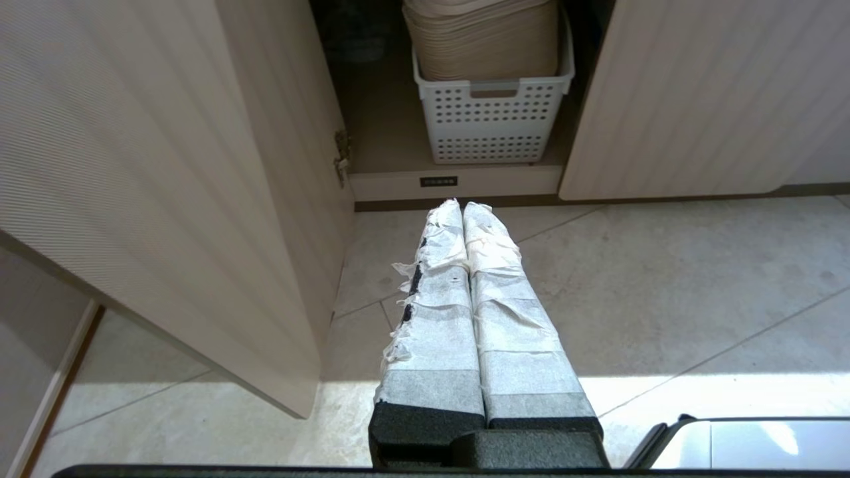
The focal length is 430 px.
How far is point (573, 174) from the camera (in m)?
0.757
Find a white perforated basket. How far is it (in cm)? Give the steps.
Position in the image: (488, 117)
Opposite edges: (426, 117), (570, 83)
Size in pixels = √((570 - 426)² + (117 - 83)²) = 148 px
Real size ≈ 24.0 cm
Distance from the camera = focal length × real size / size in pixels = 430 × 24.0 / 148 = 69.7 cm
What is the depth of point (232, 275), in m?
0.413
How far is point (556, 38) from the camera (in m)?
0.697
